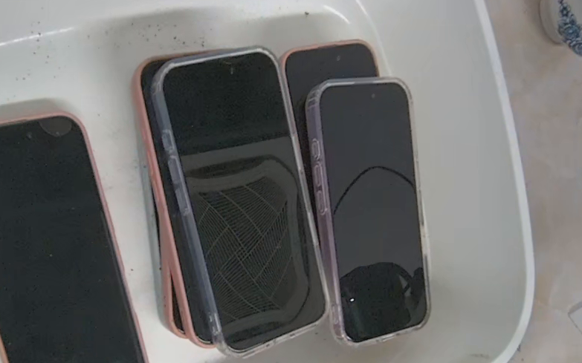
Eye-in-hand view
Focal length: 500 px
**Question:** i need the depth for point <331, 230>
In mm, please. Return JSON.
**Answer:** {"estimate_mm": 305}

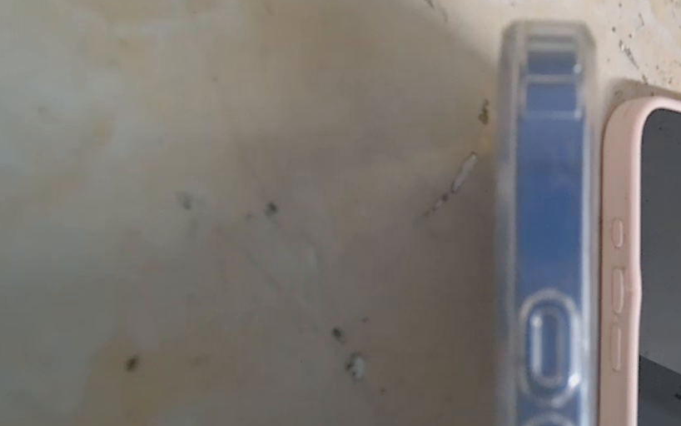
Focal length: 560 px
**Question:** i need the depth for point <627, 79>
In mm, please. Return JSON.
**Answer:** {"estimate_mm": 136}

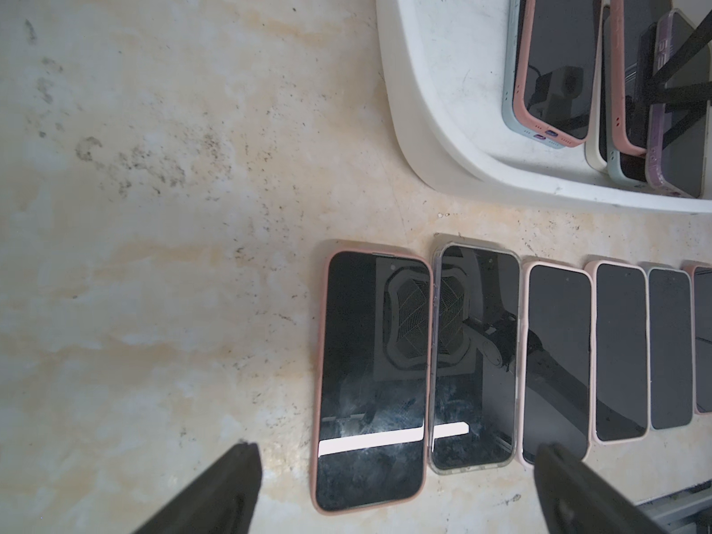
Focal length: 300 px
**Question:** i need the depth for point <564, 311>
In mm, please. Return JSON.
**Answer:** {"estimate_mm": 227}

